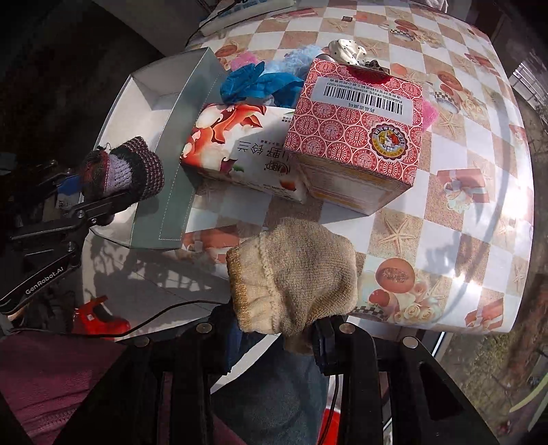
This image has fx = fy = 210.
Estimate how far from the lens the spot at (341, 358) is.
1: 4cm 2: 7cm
2
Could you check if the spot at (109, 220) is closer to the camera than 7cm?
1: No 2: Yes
1
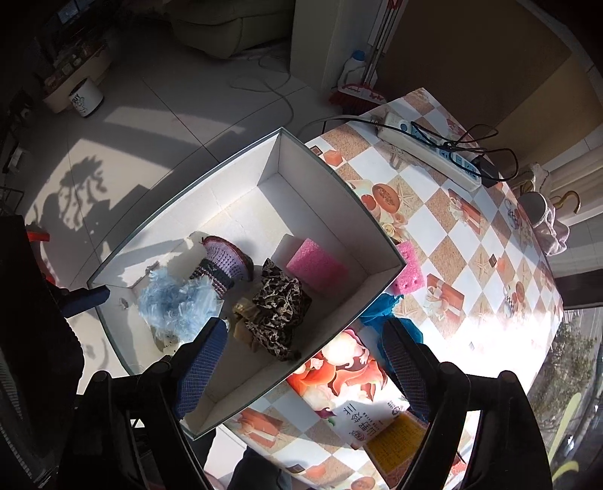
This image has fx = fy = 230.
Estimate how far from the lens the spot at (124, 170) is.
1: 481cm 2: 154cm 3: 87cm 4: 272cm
3
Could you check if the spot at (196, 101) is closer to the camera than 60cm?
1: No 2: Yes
1
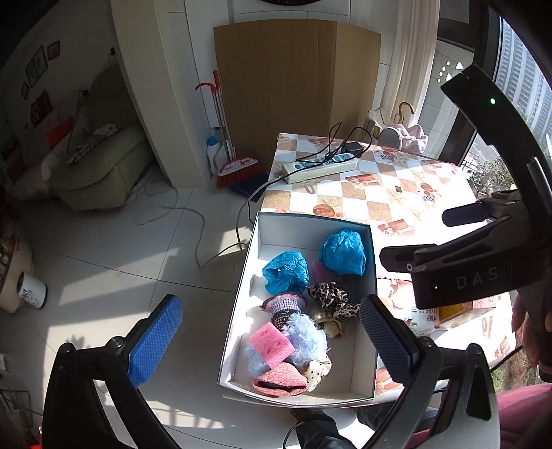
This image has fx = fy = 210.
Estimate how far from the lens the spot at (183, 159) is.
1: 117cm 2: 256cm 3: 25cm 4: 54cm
1
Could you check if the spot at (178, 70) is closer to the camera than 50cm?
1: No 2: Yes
1
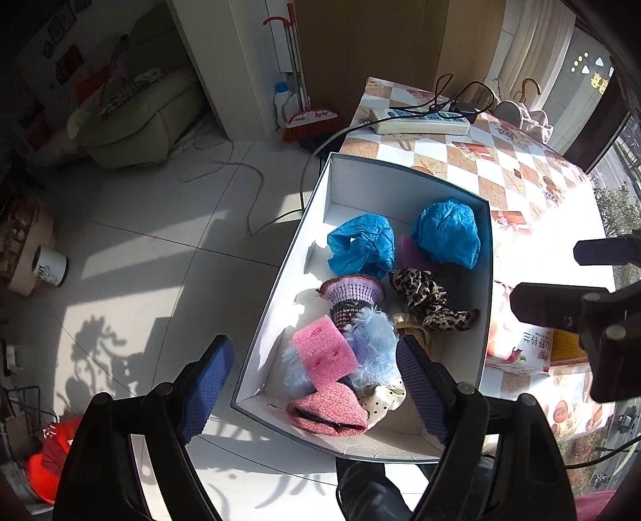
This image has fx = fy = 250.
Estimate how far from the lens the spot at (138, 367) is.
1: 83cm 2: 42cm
1
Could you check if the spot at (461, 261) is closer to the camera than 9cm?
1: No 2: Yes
1
